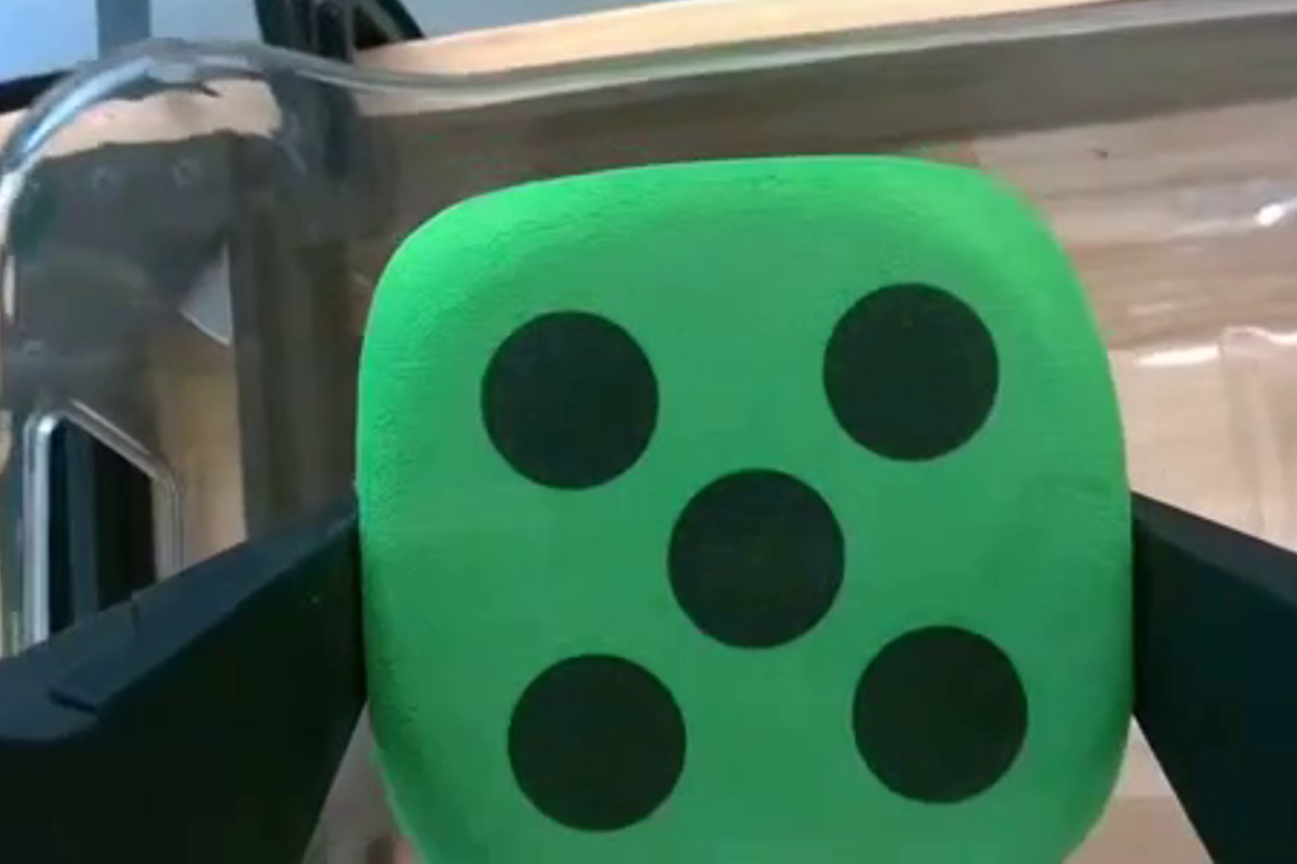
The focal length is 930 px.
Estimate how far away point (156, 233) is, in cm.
20.6
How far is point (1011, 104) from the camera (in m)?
0.207
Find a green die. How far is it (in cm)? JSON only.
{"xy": [747, 538], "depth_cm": 8.9}
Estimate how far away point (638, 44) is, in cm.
21.3
